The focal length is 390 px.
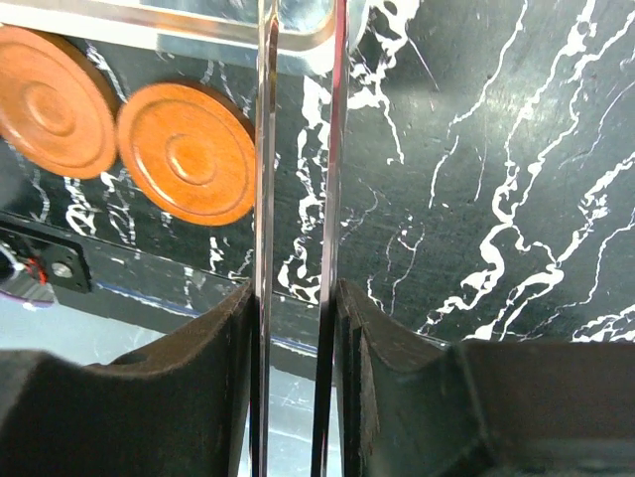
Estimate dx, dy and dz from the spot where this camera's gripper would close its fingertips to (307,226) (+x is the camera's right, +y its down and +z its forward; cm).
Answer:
(-0.1, -2.9, 15.4)

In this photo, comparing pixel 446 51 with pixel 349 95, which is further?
pixel 349 95

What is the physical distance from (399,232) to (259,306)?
0.603 ft

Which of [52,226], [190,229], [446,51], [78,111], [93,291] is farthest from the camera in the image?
[93,291]

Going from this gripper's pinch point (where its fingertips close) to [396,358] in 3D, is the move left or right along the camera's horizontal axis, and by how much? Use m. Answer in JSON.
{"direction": "right", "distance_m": 0.022}

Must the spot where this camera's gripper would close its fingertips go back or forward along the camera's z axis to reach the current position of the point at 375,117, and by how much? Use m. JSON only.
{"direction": "forward", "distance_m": 0.090}

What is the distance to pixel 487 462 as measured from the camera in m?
0.03

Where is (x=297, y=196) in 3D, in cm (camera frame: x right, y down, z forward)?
(-1.5, -3.4, 28.8)

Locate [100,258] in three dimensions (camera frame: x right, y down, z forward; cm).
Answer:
(-21.9, 1.7, 39.0)

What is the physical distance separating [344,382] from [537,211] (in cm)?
21.0

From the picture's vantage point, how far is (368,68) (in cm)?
22.2

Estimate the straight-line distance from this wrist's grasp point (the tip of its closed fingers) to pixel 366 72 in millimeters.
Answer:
141

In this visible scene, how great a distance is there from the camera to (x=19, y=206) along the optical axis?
366 millimetres

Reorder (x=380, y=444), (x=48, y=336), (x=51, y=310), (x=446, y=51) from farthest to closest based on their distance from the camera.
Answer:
(x=48, y=336), (x=51, y=310), (x=446, y=51), (x=380, y=444)

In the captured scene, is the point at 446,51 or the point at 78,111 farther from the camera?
the point at 78,111

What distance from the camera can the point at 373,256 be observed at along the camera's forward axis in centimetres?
30.7

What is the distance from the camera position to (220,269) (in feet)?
1.17

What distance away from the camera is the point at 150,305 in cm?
41.8

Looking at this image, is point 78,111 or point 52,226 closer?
point 78,111

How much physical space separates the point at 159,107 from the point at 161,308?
234 mm

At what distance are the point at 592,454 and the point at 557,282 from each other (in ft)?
0.98

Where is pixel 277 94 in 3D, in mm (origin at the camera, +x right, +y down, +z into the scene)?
(-25, -92, 243)

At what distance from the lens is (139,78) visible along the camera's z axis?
0.845 feet

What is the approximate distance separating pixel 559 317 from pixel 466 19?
23.2cm

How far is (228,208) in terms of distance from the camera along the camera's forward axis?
0.969ft

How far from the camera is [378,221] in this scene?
28.5 centimetres

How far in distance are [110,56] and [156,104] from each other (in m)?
0.04
